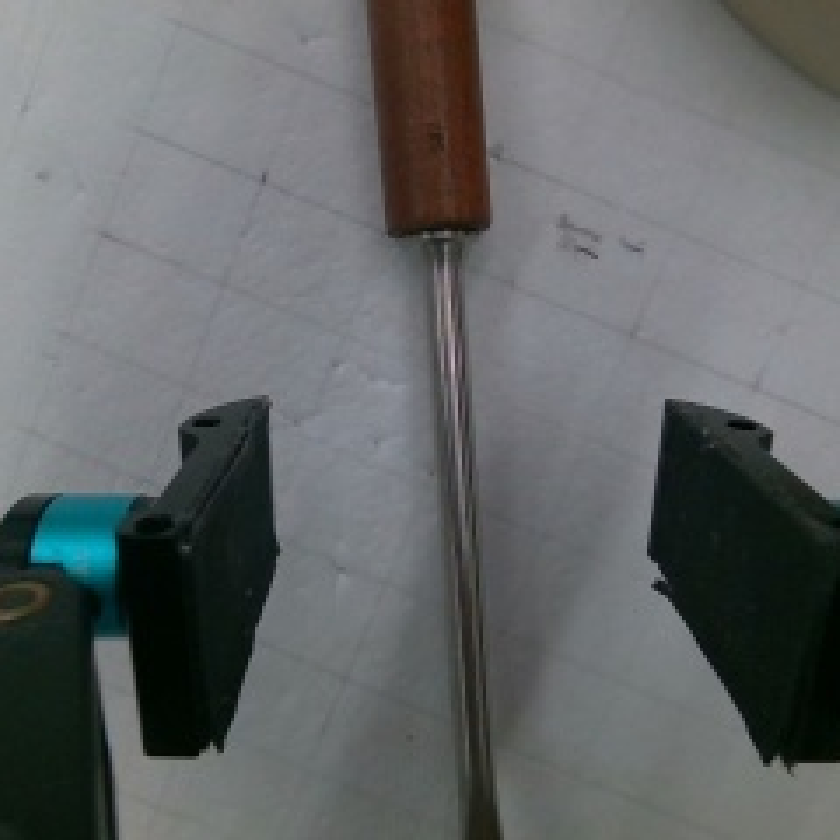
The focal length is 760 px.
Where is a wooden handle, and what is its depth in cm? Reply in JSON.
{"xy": [439, 36], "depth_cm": 11.5}
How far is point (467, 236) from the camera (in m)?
0.121
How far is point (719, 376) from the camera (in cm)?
13.4
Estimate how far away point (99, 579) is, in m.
0.075
